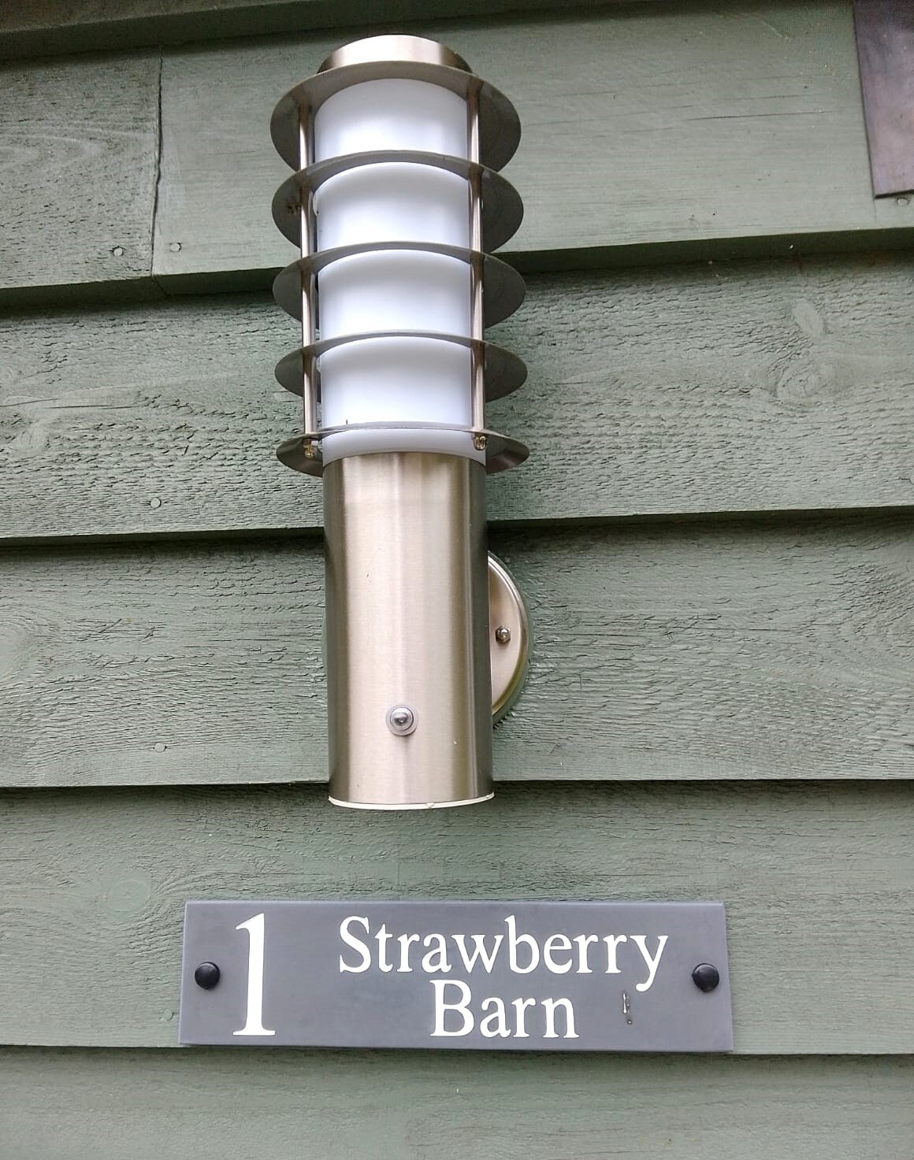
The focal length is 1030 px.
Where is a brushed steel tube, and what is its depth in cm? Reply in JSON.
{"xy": [407, 629], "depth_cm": 47.9}
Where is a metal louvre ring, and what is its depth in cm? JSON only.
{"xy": [313, 457], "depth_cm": 50.3}
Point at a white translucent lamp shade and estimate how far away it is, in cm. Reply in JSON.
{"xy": [395, 272], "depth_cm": 47.8}
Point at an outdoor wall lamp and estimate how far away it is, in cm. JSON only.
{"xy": [405, 407], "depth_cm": 47.7}
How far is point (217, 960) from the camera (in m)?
0.58
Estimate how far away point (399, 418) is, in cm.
47.7
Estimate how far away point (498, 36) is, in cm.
61.3
